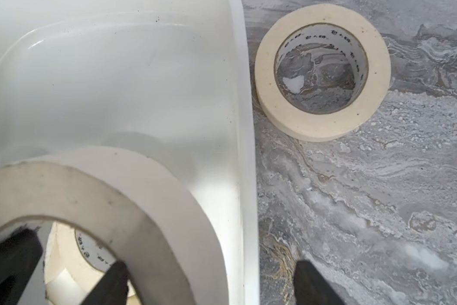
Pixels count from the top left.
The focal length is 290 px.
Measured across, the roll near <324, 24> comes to 12.2 centimetres.
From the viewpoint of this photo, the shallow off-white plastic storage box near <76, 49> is 35.6 centimetres away.
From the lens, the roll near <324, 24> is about 27.7 centimetres away.
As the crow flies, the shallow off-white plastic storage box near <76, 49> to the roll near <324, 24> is 28.5 centimetres.
